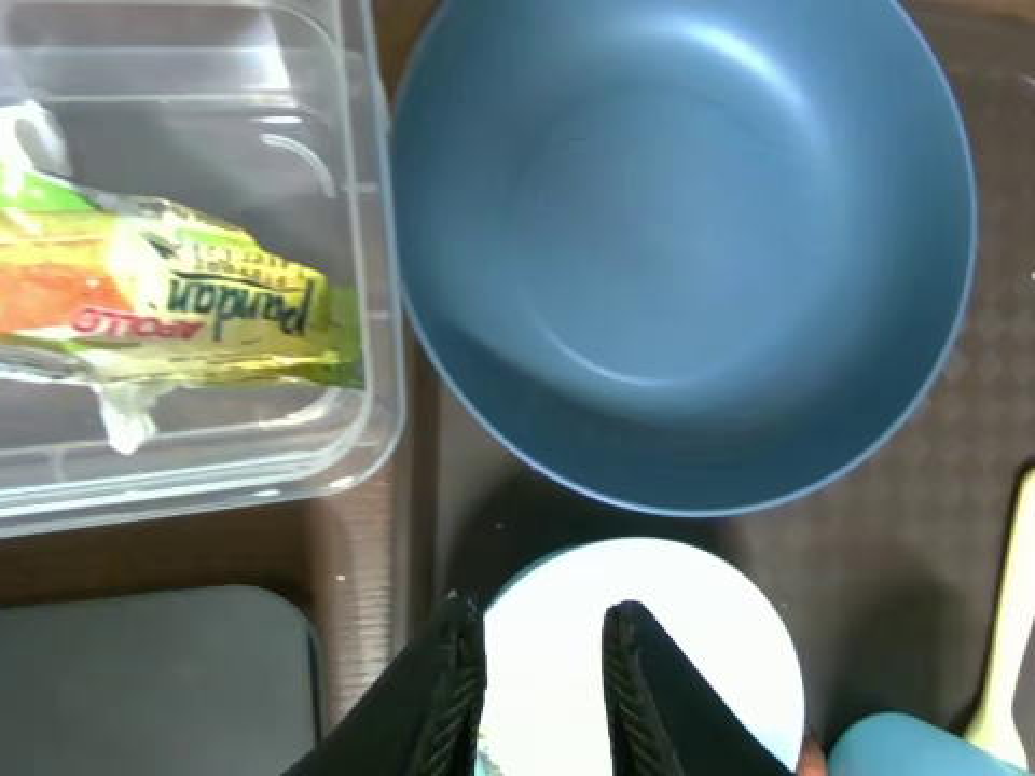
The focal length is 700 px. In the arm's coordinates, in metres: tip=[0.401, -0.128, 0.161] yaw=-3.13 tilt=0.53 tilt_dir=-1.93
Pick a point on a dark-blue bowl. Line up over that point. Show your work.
Dark-blue bowl: at (686, 179)
Where the gripper would land: (444, 494)
Offset right in the image ≈ 0.092 m
Offset up in the image ≈ 0.122 m
Image right, in the arm's axes = (cos(yaw), sin(yaw)) = (cos(-3.13), sin(-3.13)) = (-1.000, -0.012)
Image up, in the arm's axes = (-sin(yaw), cos(yaw)) = (0.012, -1.000)
Move = offset right * image right + offset up * image up = 0.092 * (-1.000, -0.012) + 0.122 * (0.012, -1.000) = (-0.091, -0.123) m
New position = tip + move = (0.401, -0.128) + (-0.091, -0.123) = (0.310, -0.251) m
Distance to move = sqrt((-0.091)^2 + (-0.123)^2) = 0.153 m
Lined up before the move (within 0.02 m)? 0.153 >= 0.02, so no
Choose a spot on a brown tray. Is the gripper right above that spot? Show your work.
Brown tray: at (872, 559)
Where the gripper would land: (444, 494)
Offset right in the image ≈ 0.176 m
Offset up in the image ≈ -0.029 m
Image right, in the arm's axes = (cos(yaw), sin(yaw)) = (cos(-3.13), sin(-3.13)) = (-1.000, -0.012)
Image up, in the arm's axes = (-sin(yaw), cos(yaw)) = (0.012, -1.000)
Move = offset right * image right + offset up * image up = 0.176 * (-1.000, -0.012) + (-0.029) * (0.012, -1.000) = (-0.176, 0.027) m
New position = tip + move = (0.401, -0.128) + (-0.176, 0.027) = (0.225, -0.101) m
Distance to move = sqrt((-0.176)^2 + 0.027^2) = 0.178 m
Lined up (within 0.02 m)? 0.178 >= 0.02, so no
